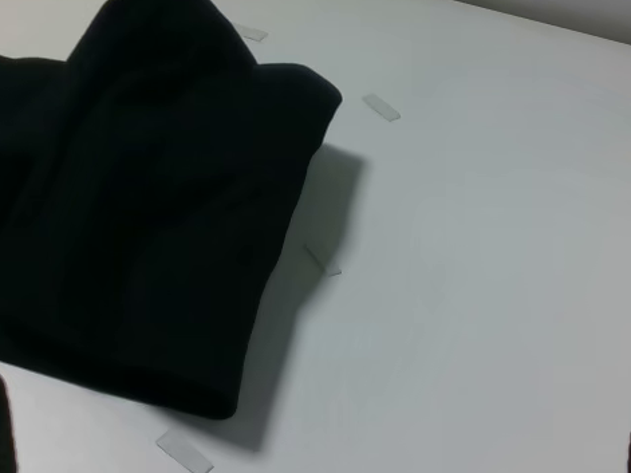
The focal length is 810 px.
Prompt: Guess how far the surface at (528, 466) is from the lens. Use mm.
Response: Somewhere near 415 millimetres.

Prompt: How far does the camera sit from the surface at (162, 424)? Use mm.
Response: It's roughly 411 millimetres from the lens.

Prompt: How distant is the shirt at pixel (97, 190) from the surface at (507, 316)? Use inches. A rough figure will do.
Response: The distance is about 9 inches.

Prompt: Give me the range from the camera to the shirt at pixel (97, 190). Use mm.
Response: It's about 422 millimetres away.

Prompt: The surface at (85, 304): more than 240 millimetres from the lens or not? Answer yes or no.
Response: Yes.

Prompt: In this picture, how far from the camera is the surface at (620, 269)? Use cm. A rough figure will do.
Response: It's roughly 51 centimetres from the lens.

